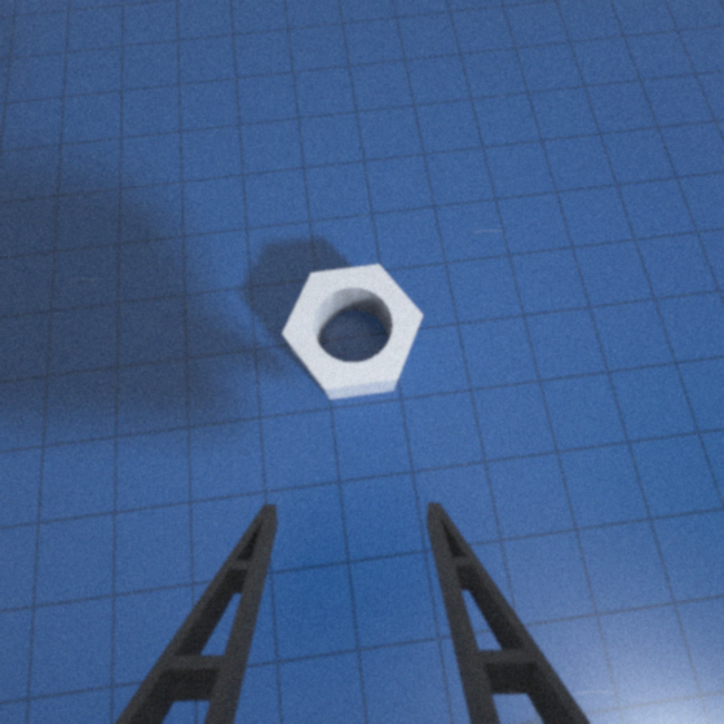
As far as I can tell, the nut at [348, 298] is 13.7 centimeters from the camera.
From the viewpoint of this photo, the spot at pixel [513, 511] is 13.2 centimeters away.
The distance between the lens and the spot at pixel [663, 564] is 12.8 centimeters.
